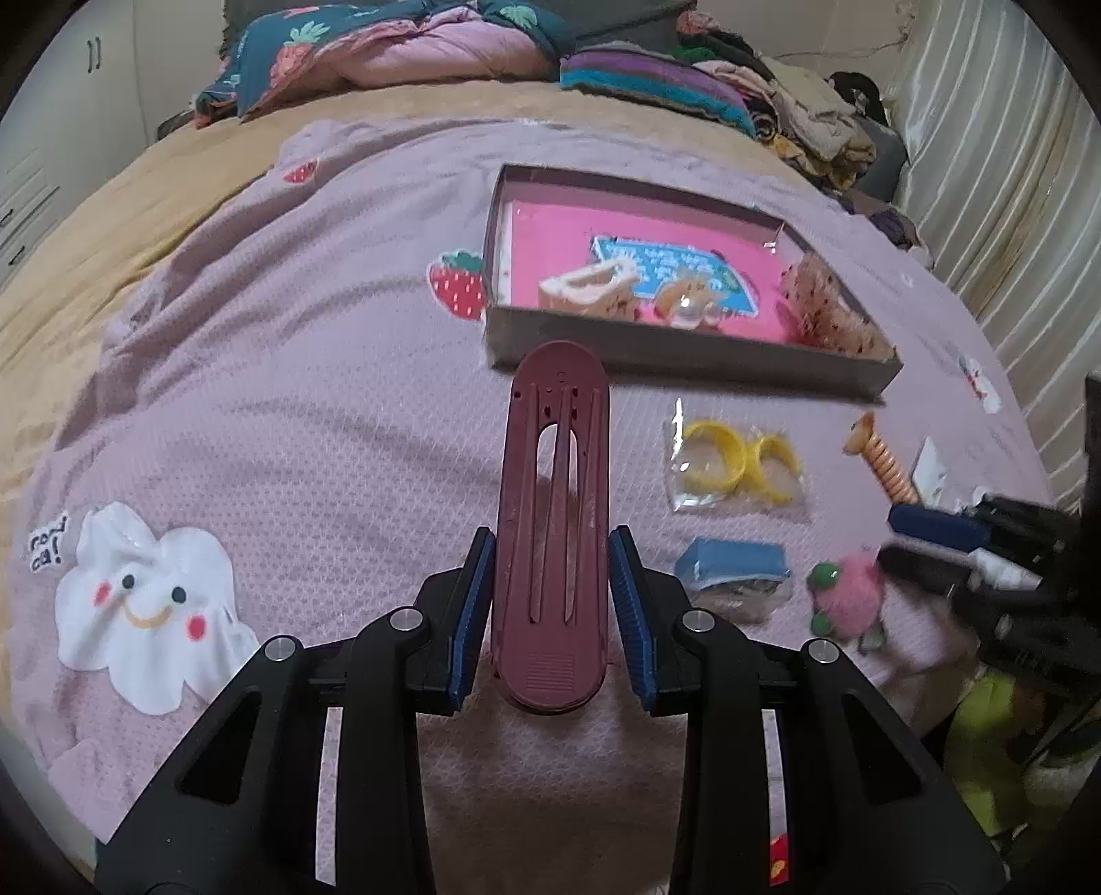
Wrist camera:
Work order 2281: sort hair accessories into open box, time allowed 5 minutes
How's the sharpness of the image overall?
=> Somewhat soft and grainy
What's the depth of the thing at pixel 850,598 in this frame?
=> 0.142 metres
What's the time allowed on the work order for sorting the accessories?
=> 5 minutes
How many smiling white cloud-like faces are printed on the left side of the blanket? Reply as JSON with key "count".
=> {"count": 1}
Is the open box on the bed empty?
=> No, it has items in it
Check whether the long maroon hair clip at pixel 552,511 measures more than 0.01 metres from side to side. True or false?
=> True
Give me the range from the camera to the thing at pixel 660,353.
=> 0.218 metres
